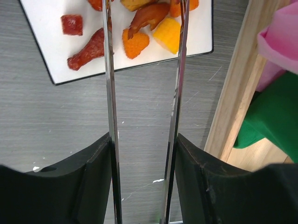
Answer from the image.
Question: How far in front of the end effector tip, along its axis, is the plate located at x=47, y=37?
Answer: Something like 11.5 cm.

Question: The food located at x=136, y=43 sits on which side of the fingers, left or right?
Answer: The answer is left.

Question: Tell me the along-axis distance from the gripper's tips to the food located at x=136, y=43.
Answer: The food located at x=136, y=43 is 12.2 cm ahead.

